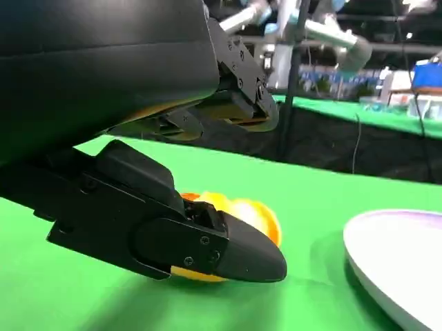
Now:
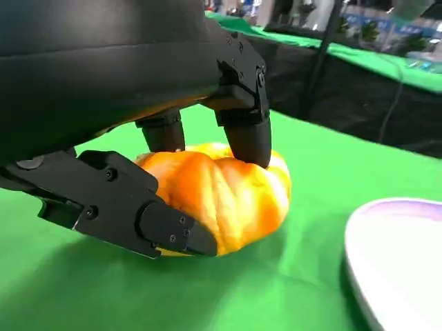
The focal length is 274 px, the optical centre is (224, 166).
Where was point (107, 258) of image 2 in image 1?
[151, 285]
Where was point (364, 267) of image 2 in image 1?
[363, 264]
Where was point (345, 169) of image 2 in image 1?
[330, 197]
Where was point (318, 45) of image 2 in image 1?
[283, 100]
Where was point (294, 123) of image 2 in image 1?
[277, 165]
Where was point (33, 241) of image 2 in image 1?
[83, 279]
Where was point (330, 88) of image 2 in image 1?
[300, 135]
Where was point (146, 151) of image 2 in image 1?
hidden
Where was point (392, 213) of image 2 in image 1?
[376, 222]
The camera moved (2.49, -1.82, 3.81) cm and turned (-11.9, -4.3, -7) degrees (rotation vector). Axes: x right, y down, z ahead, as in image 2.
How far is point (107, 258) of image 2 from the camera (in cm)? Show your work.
In image 1: (151, 285)
Lens distortion: small
With the camera's turn undone = (151, 285) rotated by (11.9, 4.3, 7) degrees = (167, 213)
Shift in x = 167 - 107 = 60 px
Pixels from centre = 167 - 224 = -57 px
Depth = (focal length × move right - pixels from centre × move ahead) / shift = (274 × 2.49 - (-57) × 3.81) / 60 = (682.26 - (-217.17)) / 60 = 899.43 / 60 = 15.0 cm
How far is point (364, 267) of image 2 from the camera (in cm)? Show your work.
In image 1: (363, 264)
Lens distortion: small
With the camera's turn undone = (363, 264) rotated by (11.9, 4.3, 7) degrees = (371, 223)
Shift in y = 223 - 267 = -44 px
Pixels from centre = 223 - 166 = 57 px
Depth = (focal length × move down - pixels from centre × move ahead) / shift = (274 × (-1.82) - 57 × 3.81) / (-44) = (-498.68 - 217.17) / (-44) = -715.85 / (-44) = 16.3 cm
